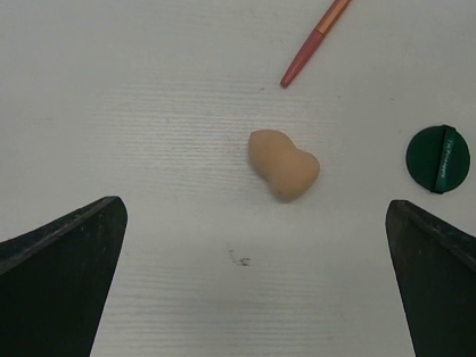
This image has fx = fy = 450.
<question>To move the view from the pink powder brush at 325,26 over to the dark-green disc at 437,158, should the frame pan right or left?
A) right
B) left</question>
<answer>A</answer>
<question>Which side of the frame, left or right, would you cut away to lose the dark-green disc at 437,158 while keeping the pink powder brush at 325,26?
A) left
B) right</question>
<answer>B</answer>
